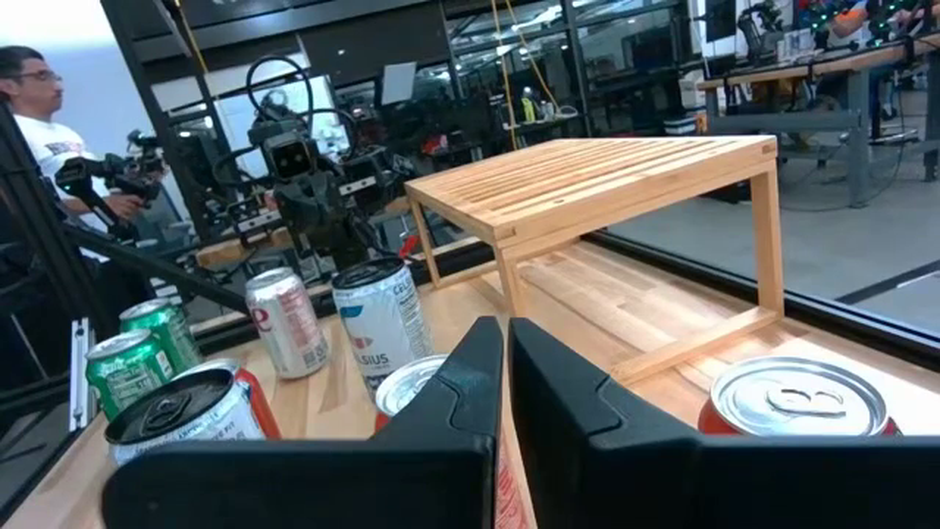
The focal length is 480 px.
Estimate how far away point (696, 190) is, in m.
0.37
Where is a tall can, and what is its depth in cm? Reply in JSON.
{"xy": [275, 293], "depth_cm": 52.2}
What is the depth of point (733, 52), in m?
2.85
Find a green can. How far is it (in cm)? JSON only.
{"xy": [128, 369], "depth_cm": 43.4}
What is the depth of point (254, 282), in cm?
52.8
